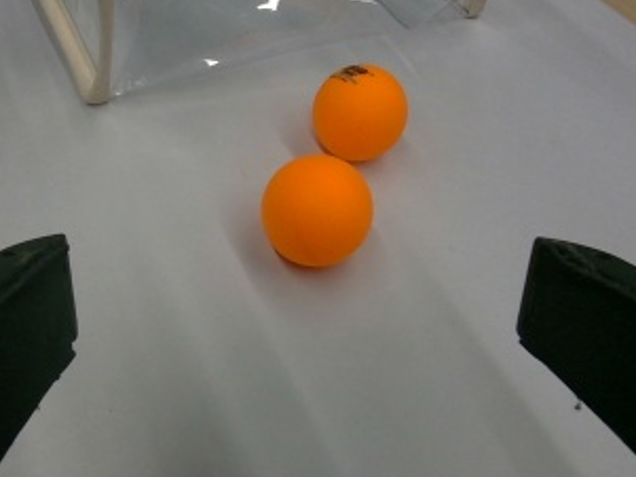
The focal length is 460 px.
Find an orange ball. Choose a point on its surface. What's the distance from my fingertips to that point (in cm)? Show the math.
Where the fingertips would meet: pixel (293, 249), depth ≈ 11.2 cm
Orange ball: pixel (318, 197), depth ≈ 15.1 cm
Forward = object depth - fingertip depth = 15.1 - 11.2 = 3.9 cm
Right of the fingertips ≈ 1.1 cm
Down from the fingertips ≈ -1.5 cm
Distance = √(forward² + right² + down²) = √(3.9² + 1.1² + (-1.5)²) = 4.3 cm
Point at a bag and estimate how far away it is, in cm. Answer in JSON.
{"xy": [146, 28], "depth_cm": 23.7}
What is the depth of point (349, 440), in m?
0.144
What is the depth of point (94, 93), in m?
0.199
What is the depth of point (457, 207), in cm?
20.0
